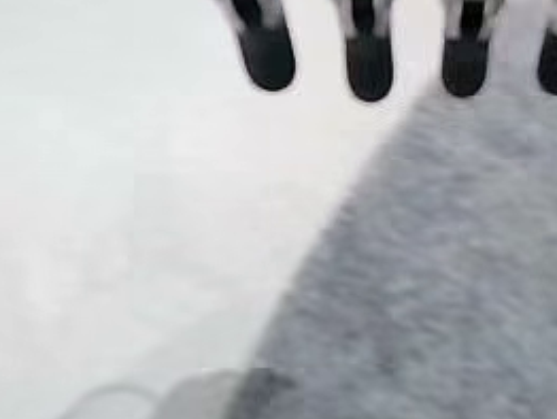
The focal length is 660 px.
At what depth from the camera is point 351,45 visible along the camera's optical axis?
0.184 m

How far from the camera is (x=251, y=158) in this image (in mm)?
718

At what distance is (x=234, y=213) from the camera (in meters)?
0.694

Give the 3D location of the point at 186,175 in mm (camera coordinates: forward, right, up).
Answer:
(713, -91, 34)

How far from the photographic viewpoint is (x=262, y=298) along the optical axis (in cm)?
65.7

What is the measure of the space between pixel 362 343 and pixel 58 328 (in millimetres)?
275

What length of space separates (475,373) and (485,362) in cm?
1.5

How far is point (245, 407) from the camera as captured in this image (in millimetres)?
615

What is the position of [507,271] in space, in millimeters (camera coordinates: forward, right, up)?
(649, 231, -63)

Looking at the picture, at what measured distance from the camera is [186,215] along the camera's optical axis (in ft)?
2.283

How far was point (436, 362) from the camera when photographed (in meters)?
0.617

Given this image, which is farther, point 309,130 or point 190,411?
point 309,130

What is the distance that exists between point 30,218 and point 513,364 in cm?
48.5

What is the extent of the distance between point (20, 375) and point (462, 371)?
15.59 inches

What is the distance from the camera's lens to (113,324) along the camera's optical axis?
656mm

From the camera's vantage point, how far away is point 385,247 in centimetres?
66.8

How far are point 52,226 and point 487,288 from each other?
42.7 centimetres

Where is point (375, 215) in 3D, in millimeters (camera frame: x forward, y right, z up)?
(683, 98, -7)

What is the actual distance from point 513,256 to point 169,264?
34.3 centimetres

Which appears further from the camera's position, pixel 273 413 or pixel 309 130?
pixel 309 130
